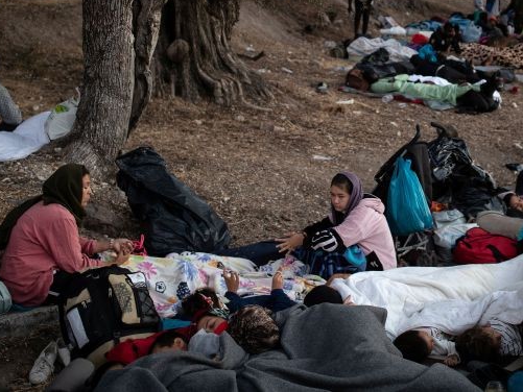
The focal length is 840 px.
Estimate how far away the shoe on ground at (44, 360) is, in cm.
495.3
